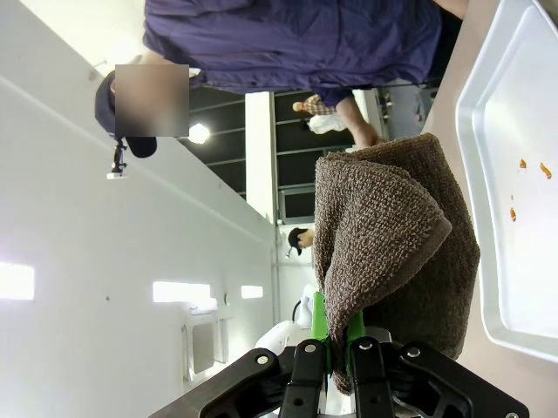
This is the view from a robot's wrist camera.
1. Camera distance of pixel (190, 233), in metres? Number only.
3.19
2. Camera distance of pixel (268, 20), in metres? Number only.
0.51
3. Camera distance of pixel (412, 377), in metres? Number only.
0.09
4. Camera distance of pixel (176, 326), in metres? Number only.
2.69
